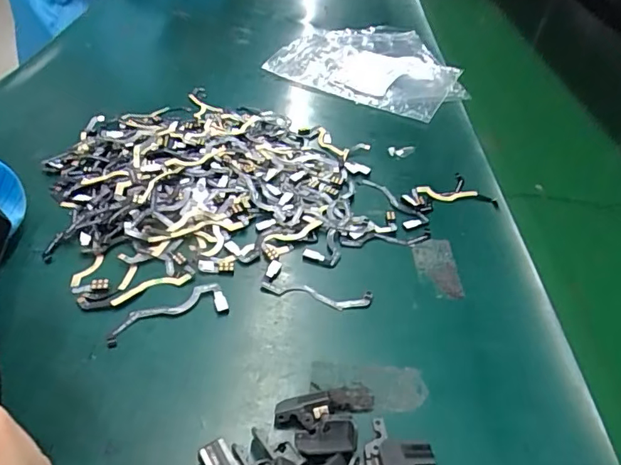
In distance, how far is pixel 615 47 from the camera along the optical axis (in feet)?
3.045

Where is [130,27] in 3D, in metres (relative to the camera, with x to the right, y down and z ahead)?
(-0.286, -0.327, 0.792)

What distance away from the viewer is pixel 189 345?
8.34 inches

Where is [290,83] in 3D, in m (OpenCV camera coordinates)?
(-0.017, -0.126, 0.419)

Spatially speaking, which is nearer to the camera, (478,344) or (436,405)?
(436,405)

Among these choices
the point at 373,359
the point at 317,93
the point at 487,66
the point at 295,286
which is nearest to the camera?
the point at 373,359

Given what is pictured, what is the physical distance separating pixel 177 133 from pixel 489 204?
0.207m

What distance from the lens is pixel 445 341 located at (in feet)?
0.737

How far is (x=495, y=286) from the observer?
251 mm

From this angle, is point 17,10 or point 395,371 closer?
point 395,371

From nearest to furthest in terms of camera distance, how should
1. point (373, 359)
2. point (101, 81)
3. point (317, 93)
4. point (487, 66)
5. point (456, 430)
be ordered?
point (456, 430)
point (373, 359)
point (317, 93)
point (487, 66)
point (101, 81)

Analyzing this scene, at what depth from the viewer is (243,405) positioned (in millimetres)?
193

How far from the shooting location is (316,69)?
1.411 feet

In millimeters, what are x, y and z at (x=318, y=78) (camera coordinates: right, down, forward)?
(7, -131, 422)

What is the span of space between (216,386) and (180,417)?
18mm

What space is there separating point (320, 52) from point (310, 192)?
0.221 m

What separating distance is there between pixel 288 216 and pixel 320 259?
34 mm

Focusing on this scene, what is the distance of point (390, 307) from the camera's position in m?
0.238

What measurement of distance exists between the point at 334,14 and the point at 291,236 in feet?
1.361

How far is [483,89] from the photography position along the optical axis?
0.871 meters

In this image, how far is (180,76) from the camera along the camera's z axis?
0.825 metres

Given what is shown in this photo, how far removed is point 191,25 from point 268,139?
1.554 ft
